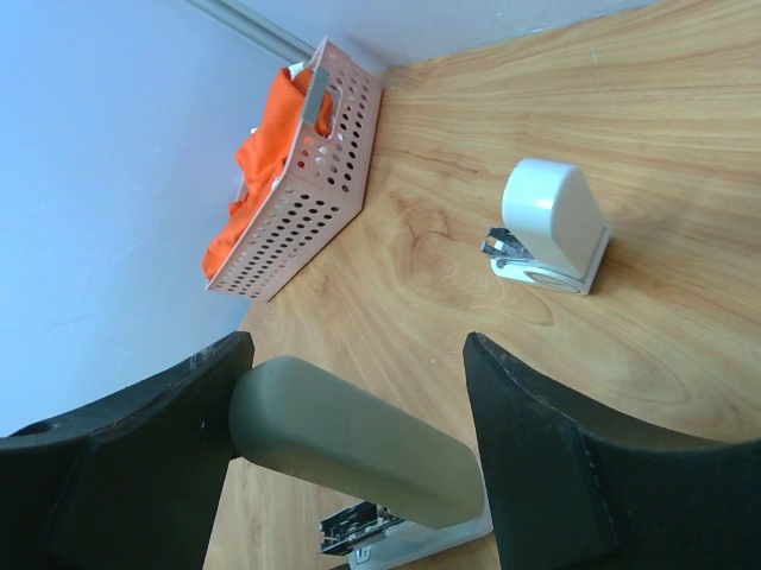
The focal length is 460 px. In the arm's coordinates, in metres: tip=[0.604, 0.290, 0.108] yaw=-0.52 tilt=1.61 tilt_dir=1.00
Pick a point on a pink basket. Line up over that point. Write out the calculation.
Pink basket: at (315, 198)
Where the gripper would land: (536, 416)
Gap right in the image ≈ -0.140 m
Gap up in the image ≈ 0.267 m
Image right, in the arm's axes = (cos(yaw), sin(yaw)) = (cos(-0.52), sin(-0.52)) = (0.868, -0.497)
Image up, in the arm's axes = (-sin(yaw), cos(yaw)) = (0.497, 0.868)
Move = gap right * image right + gap up * image up = -0.140 * (0.868, -0.497) + 0.267 * (0.497, 0.868) = (0.011, 0.301) m
Goal = tip + move = (0.604, 0.290) + (0.011, 0.301) = (0.615, 0.591) m
Length of the move = sqrt(0.011^2 + 0.301^2) = 0.301 m
Already lined up (within 0.02 m)? 0.301 >= 0.02, so no
